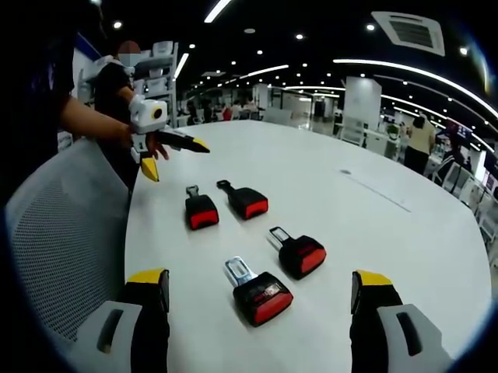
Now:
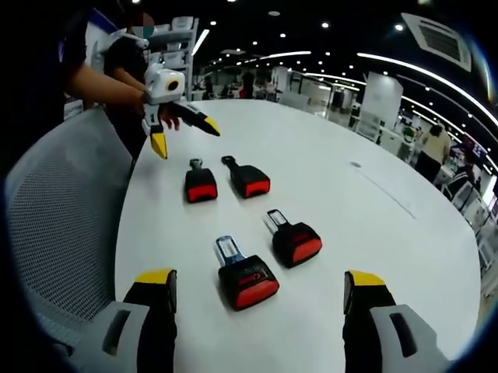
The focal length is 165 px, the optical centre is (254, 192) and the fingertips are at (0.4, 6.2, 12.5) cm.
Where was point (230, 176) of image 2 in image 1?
[228, 199]
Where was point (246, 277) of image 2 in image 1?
[261, 293]
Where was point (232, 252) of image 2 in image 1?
[242, 272]
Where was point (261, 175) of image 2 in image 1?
[258, 195]
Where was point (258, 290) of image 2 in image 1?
[274, 303]
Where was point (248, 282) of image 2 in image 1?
[263, 298]
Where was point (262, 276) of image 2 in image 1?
[276, 290]
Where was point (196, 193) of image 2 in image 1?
[198, 220]
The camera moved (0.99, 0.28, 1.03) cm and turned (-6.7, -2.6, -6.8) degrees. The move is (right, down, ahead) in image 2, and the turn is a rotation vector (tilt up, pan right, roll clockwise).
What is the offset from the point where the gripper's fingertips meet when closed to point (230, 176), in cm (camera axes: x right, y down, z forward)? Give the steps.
Same point in image 1: (228, 199)
Lens distortion: small
Without the rotation = (228, 199) rotated by (6.7, 2.6, 6.8) degrees = (236, 177)
Shift in x = 236 - 230 = 6 px, too small to triangulate
Depth by eye ≈ 30.9 cm
Right of the camera = (x - centre x) × depth / focal length = (230 - 254) × 30.9 / 165 = -4.5 cm
Down from the camera = (y - centre y) × depth / focal length = (176 - 192) × 30.9 / 165 = -3.0 cm
From the fingertips = (right, down, depth) - fingertips = (-4.5, -3.0, 30.9) - (0.4, 6.2, 12.5) = (-4.9, -9.2, 18.4) cm
Is that point where the fingertips would close? no
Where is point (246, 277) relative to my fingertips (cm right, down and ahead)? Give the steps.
Same point in image 1: (261, 293)
Lens distortion: large, but it has little effect on this depth
Without the rotation = (261, 293) rotated by (6.7, 2.6, 6.8) degrees = (258, 269)
Shift in x = 258 - 246 = 12 px
Pixels from centre = 258 - 254 = 4 px
Depth = (focal length × move right - pixels from centre × move ahead) / shift = (165 × 0.99 - 4 × 1.03) / 12 = (163.35 - 4.12) / 12 = 159.23 / 12 = 13.3 cm
Right of the camera ≈ -0.7 cm
Down from the camera ≈ 7.6 cm
From the fingertips = (right, down, depth) - fingertips = (-0.7, 7.6, 13.3) - (0.4, 6.2, 12.5) = (-1.1, 1.4, 0.8) cm
Is that point where the fingertips would close? maybe
